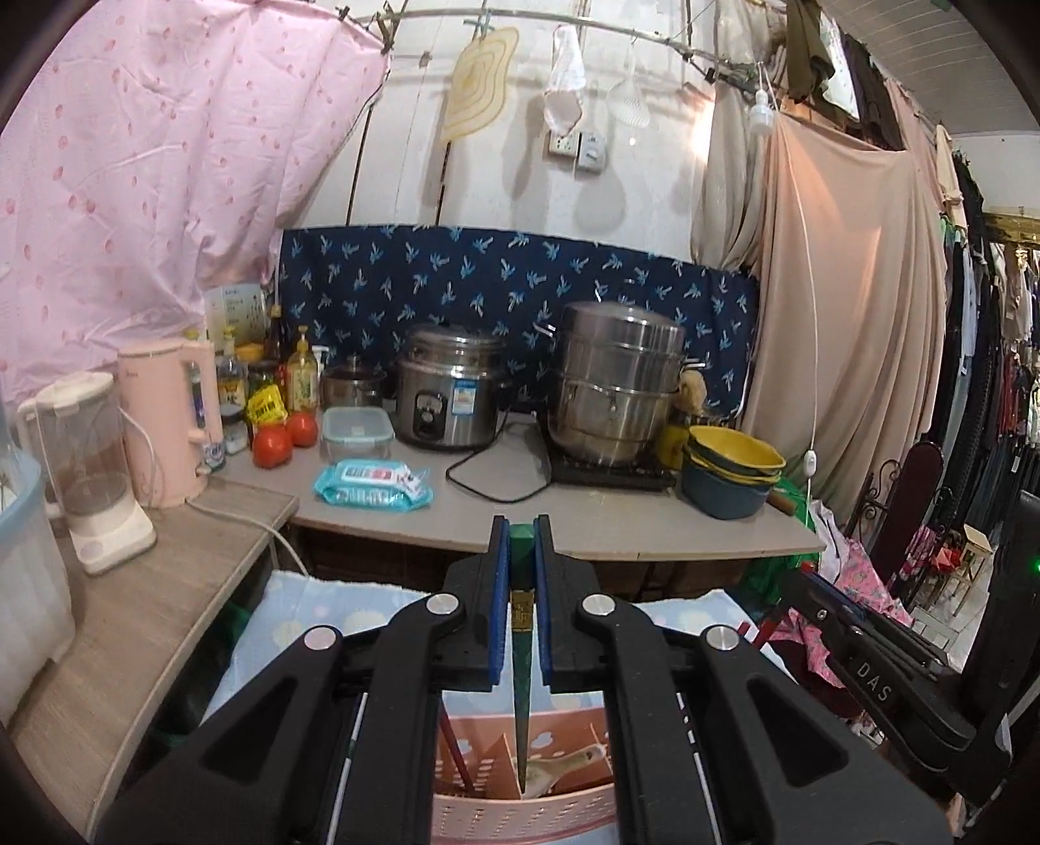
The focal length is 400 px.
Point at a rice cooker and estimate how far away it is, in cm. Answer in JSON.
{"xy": [449, 390], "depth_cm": 82.2}
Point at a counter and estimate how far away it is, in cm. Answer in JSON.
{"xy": [585, 520], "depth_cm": 69.9}
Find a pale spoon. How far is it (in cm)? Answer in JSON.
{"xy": [572, 764], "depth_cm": 23.2}
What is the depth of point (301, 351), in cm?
88.1
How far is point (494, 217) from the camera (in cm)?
107.4
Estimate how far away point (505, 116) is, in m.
0.969
